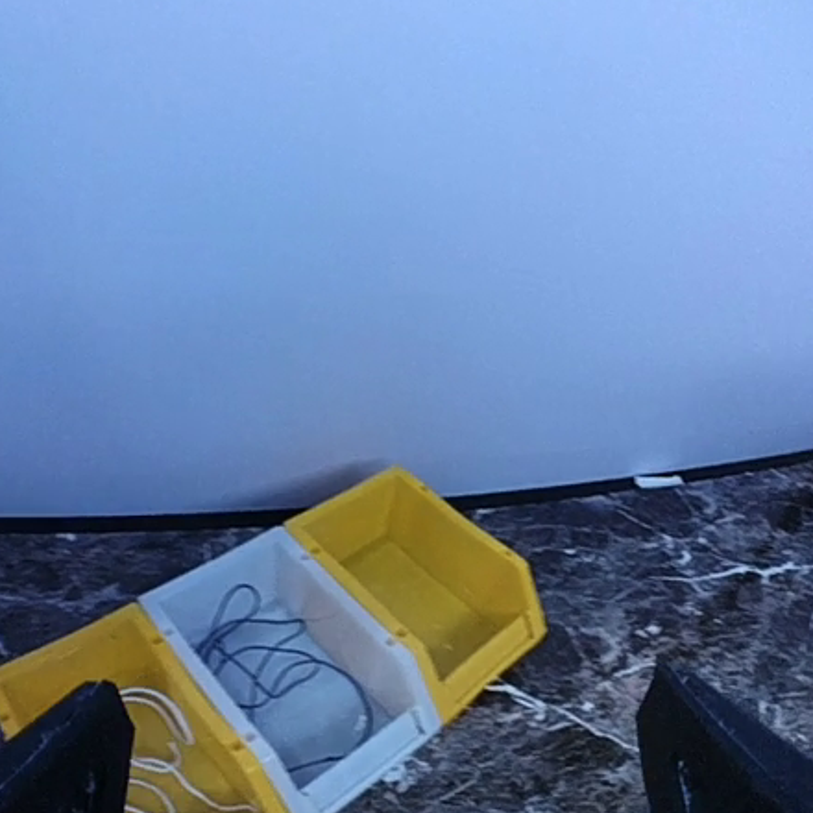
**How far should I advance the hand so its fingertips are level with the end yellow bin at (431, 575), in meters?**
0.351 m

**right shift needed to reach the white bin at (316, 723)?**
no

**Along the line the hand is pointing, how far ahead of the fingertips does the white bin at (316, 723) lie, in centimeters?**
21.0 cm

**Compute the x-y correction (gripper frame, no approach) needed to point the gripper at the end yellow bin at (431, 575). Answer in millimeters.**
right by 45 mm / down by 275 mm

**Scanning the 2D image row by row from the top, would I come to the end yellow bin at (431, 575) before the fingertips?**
yes

